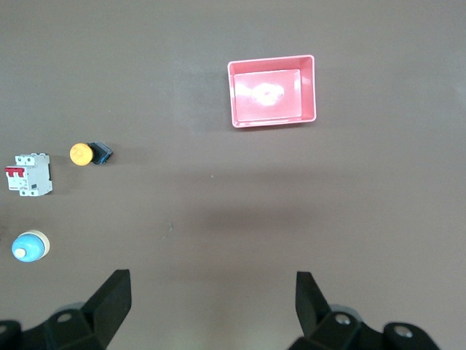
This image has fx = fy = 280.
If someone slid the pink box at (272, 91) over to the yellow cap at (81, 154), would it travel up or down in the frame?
down

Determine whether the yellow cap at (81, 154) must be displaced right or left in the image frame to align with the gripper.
right

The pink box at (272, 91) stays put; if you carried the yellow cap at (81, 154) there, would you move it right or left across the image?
right

